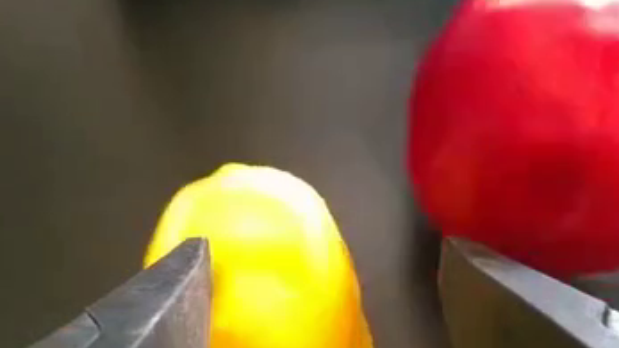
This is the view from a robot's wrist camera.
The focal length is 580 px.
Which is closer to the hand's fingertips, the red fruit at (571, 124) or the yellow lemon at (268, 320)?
the yellow lemon
